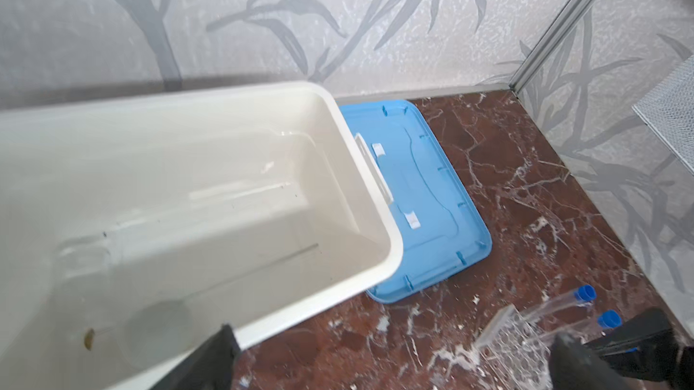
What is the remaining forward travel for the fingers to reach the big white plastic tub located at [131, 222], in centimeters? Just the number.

27.2

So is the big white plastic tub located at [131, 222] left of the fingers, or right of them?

left

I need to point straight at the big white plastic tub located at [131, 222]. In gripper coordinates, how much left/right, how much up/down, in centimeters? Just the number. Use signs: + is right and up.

(-31.7, -14.7)

